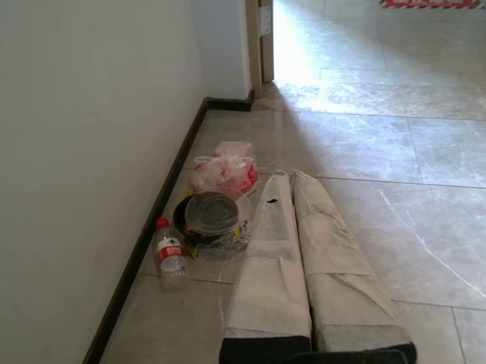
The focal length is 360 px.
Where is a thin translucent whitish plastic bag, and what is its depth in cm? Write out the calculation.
Pixel: (226, 169)
Opposite edges: (197, 164), (256, 168)
Span in pixels = √((256 − 197)² + (168 − 164)²) = 59 px
Actual span ≈ 17.2 cm
Distance from the camera = focal length × actual span / span in pixels = 360 × 17.2 / 59 = 104.9 cm
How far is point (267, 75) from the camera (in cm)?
151.3
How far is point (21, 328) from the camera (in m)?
0.557
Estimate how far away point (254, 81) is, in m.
1.434
